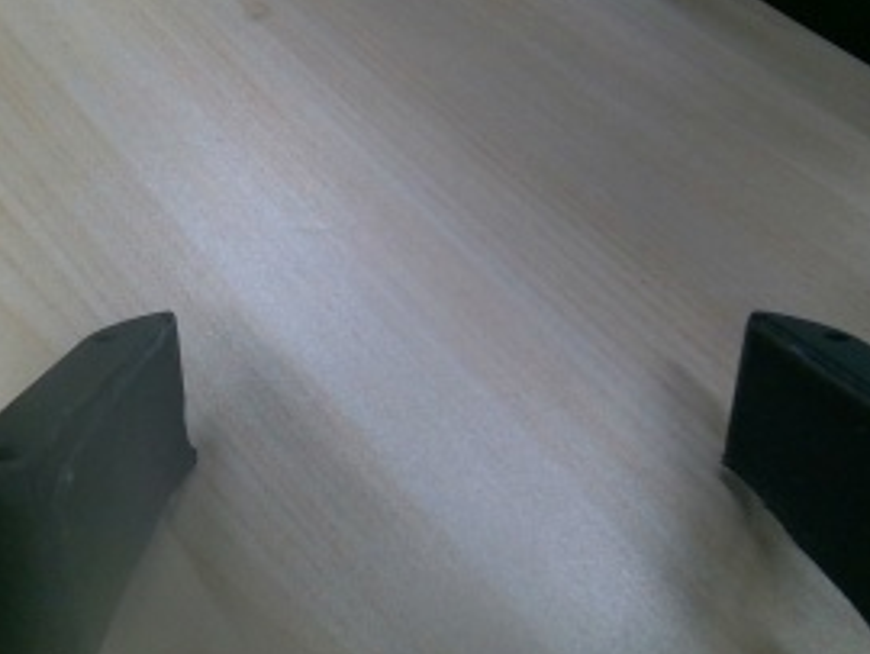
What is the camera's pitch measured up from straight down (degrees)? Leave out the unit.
27
